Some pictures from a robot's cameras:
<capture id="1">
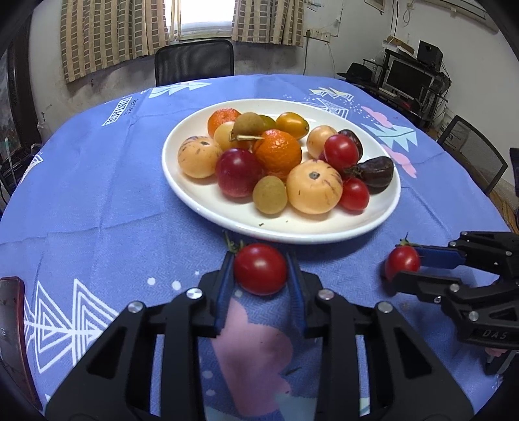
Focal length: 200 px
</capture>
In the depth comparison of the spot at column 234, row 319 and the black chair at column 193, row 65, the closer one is the spot at column 234, row 319.
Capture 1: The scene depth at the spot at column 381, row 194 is 0.174 m.
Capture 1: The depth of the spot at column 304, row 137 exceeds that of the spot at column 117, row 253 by 0.100 m.
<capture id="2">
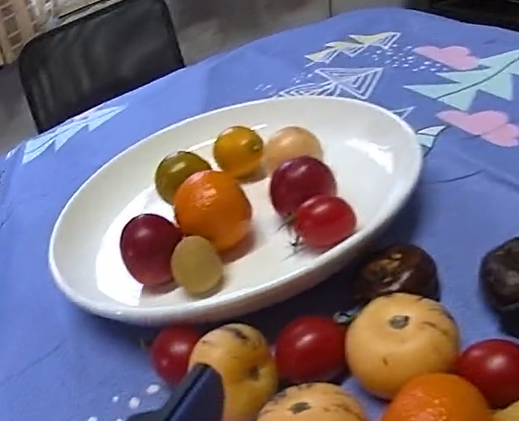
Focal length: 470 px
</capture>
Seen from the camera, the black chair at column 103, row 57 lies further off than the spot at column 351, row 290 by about 0.894 m.
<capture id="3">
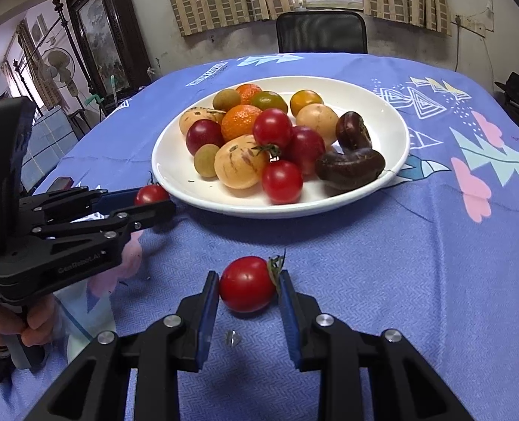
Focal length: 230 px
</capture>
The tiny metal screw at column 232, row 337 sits 0.119 m from the camera.
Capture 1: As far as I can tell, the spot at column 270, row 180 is 0.149 m from the camera.
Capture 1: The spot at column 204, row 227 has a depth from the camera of 0.156 m.
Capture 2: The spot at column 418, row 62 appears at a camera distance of 0.491 m.
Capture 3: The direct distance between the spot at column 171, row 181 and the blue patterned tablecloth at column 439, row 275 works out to 0.210 m.
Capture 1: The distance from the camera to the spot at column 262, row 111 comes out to 0.278 m.
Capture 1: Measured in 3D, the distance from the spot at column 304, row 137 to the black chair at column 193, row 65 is 0.965 m.
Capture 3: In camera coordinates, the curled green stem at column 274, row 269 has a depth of 0.114 m.
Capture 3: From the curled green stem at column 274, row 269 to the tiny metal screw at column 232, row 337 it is 0.050 m.
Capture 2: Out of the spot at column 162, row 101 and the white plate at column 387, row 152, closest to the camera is the white plate at column 387, row 152.
